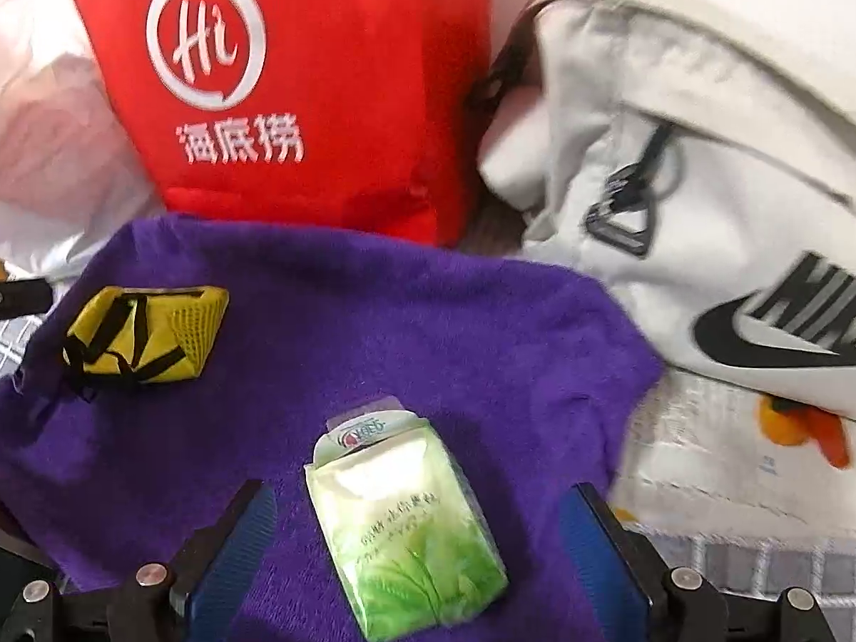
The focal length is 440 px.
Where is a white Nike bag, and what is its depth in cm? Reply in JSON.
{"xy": [785, 231], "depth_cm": 12.7}
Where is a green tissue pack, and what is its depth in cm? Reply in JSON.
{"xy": [416, 559], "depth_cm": 14.2}
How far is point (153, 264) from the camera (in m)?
0.261
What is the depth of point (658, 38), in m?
0.115
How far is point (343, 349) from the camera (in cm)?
22.4
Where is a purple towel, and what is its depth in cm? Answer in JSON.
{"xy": [523, 363], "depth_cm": 19.7}
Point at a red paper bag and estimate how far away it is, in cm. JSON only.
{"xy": [293, 47], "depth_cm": 15.1}
